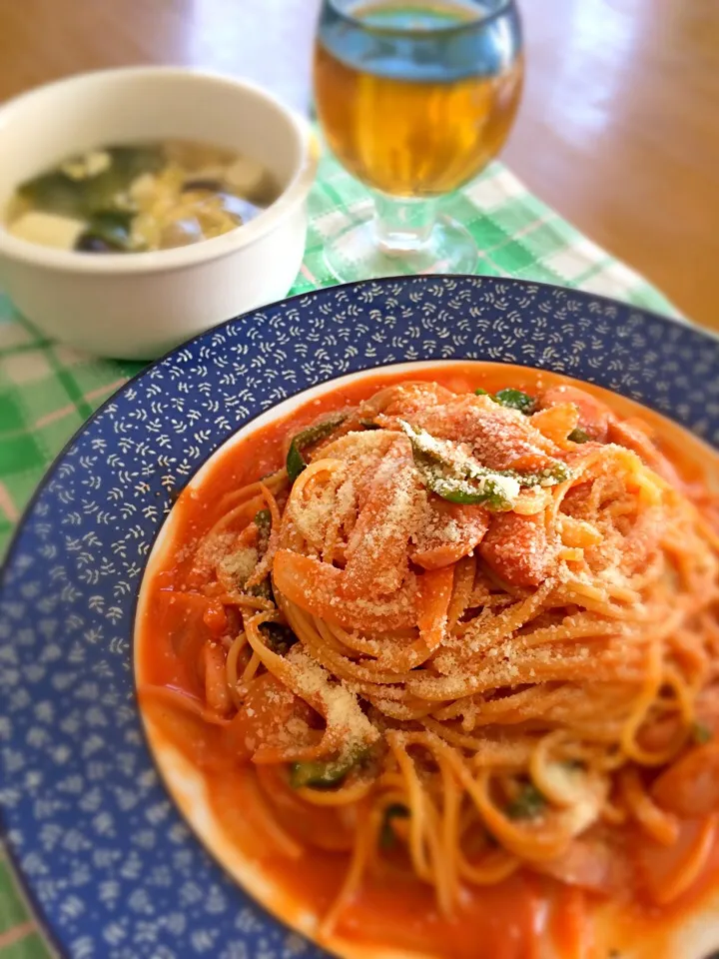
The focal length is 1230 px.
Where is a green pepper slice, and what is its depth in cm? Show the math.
Location: (308, 441)
Endpoints: (287, 471), (341, 414)
Span in pixels = sqrt((341 - 287)^2 + (471 - 414)^2) = 79 px
Real span: about 2.5 cm
Distance from the camera = focal length * real span / span in pixels = 1230 * 2.5 / 79 = 38.9 cm
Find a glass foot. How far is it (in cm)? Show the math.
Location: (396, 263)
Endpoints: (325, 257), (476, 249)
Span in pixels = sqrt((476 - 325)^2 + (257 - 249)^2) = 151 px
Real span: about 6.0 cm
Distance from the camera = focal length * real span / span in pixels = 1230 * 6.0 / 151 = 48.9 cm
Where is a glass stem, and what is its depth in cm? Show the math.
Location: (402, 223)
Endpoints: (376, 234), (436, 209)
Span in pixels = sqrt((436 - 376)^2 + (234 - 209)^2) = 65 px
Real span: about 2.6 cm
Distance from the camera = focal length * real span / span in pixels = 1230 * 2.6 / 65 = 49.2 cm
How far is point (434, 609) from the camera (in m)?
0.34
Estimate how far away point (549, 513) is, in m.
0.34
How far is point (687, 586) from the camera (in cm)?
29.8
